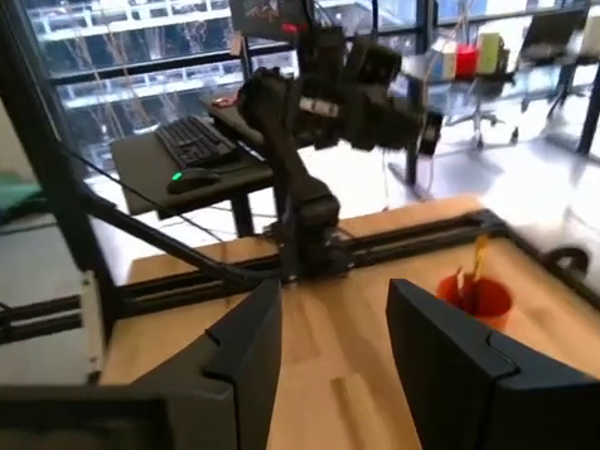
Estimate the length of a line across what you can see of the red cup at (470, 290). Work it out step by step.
True span ~ 8.0 cm
Edges: (447, 277), (508, 312)
Span in pixels = sqrt((508 - 447)**2 + (312 - 277)**2) = 70 px
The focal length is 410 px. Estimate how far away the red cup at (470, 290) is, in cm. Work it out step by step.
Distance from the camera = focal length * true span / span in pixels = 410 * 8.0 / 70 = 46.9 cm
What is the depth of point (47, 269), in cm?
244.8
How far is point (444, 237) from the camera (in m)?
0.782
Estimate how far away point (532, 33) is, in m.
2.576
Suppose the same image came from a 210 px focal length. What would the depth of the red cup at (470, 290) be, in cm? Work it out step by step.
Distance from the camera = focal length * true span / span in pixels = 210 * 8.0 / 70 = 24.0 cm
